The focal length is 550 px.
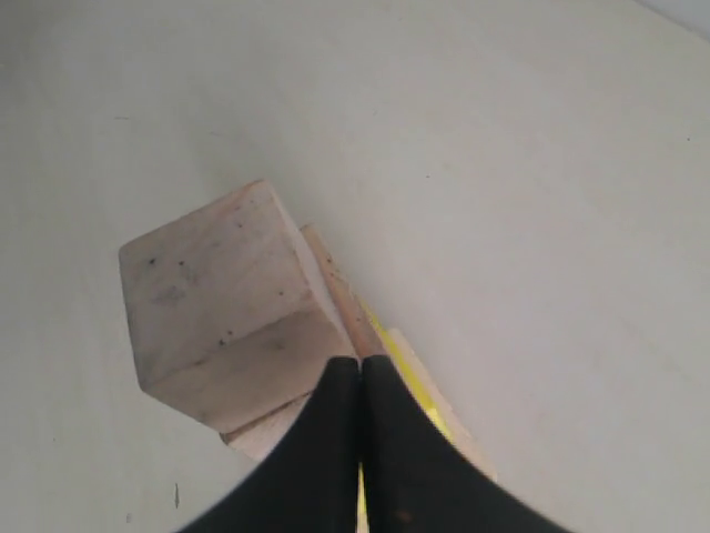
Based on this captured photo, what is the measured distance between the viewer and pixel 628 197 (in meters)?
0.363

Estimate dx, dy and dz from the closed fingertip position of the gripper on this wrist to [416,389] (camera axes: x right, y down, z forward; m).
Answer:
(0.021, 0.018, 0.077)

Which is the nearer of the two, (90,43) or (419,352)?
(419,352)

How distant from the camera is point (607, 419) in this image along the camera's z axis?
295mm

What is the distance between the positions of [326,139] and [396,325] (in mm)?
187

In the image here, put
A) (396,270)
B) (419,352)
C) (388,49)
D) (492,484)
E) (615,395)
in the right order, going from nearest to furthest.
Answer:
(492,484) → (615,395) → (419,352) → (396,270) → (388,49)

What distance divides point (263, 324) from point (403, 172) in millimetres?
327

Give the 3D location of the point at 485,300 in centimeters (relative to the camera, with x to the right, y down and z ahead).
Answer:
(8.5, 3.5, 35.0)

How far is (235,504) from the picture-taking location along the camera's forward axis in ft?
0.219

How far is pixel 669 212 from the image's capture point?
35.0cm

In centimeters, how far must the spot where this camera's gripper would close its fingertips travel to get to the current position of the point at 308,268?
3.2

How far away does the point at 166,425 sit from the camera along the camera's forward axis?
36.2 cm

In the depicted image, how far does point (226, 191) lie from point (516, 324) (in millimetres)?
261

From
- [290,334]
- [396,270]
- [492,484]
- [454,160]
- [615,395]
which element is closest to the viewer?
[492,484]

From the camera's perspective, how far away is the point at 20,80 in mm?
649

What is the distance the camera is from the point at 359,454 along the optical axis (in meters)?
0.102

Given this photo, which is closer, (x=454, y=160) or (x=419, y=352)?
(x=419, y=352)

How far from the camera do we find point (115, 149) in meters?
0.534

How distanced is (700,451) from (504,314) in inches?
4.70

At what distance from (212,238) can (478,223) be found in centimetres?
28.4

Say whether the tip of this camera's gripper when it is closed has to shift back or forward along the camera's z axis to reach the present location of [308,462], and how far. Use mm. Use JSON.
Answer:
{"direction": "back", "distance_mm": 43}

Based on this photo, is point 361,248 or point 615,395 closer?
point 615,395

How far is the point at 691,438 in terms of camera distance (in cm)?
28.0

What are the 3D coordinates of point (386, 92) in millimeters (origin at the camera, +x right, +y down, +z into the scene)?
(29, -132, 477)

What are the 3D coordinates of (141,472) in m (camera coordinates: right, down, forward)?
(-0.134, 0.144, 0.349)

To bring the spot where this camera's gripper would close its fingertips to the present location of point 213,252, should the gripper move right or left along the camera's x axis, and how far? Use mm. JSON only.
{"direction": "left", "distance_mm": 33}

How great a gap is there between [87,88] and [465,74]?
0.411 m
